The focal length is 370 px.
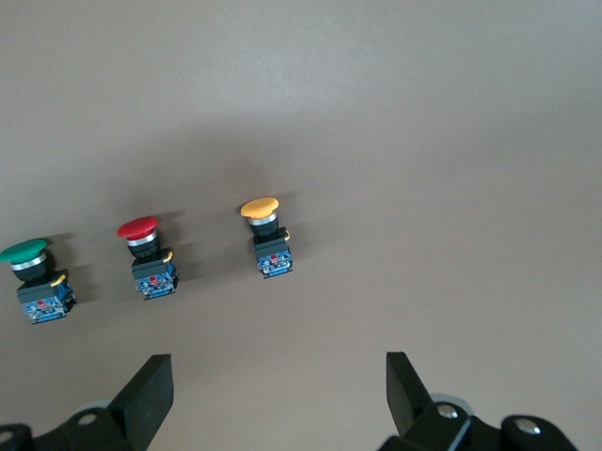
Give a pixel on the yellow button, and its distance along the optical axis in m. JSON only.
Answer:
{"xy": [268, 236], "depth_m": 0.376}

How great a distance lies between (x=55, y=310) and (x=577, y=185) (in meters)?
0.600

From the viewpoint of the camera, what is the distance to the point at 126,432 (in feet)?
0.369

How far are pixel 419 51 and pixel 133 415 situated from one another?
384 mm

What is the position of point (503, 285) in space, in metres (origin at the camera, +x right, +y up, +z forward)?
(0.258, -0.075, 0.465)

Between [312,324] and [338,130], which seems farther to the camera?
[312,324]

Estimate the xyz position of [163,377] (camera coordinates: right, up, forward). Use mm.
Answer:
(-55, -59, 142)

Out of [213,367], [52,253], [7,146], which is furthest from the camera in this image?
[213,367]

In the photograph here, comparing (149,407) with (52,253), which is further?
(52,253)

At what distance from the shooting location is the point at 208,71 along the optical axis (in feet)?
1.117

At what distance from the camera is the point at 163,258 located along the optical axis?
362mm

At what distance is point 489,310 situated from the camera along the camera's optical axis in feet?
1.556

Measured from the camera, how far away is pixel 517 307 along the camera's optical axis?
480mm

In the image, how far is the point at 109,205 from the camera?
36.3cm

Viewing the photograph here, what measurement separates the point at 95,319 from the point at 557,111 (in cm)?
56.4

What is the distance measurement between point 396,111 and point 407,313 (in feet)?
0.802

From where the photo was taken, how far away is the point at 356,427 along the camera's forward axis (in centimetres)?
50.0

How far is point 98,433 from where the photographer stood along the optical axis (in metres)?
0.097
